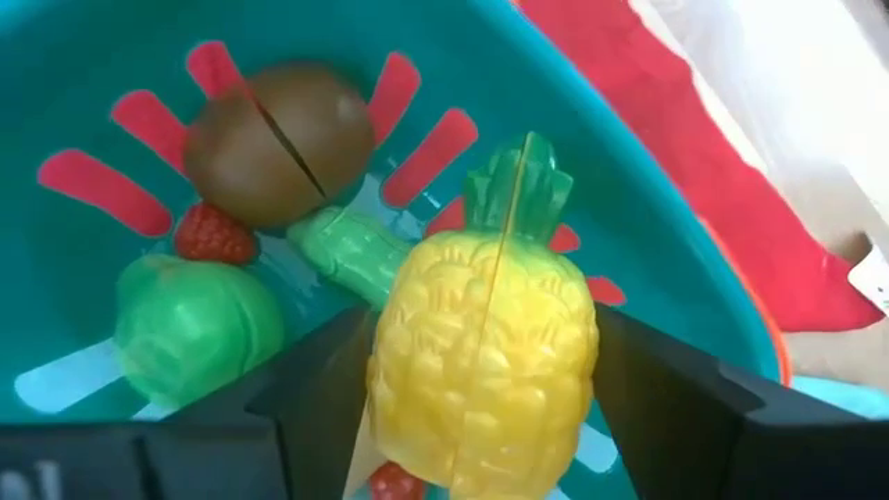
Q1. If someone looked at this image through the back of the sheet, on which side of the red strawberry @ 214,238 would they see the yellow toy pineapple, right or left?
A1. left

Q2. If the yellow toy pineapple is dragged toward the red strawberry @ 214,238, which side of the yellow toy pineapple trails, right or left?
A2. right

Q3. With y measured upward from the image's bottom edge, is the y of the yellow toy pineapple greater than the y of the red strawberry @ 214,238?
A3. no

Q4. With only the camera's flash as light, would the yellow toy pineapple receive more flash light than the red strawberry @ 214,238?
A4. yes

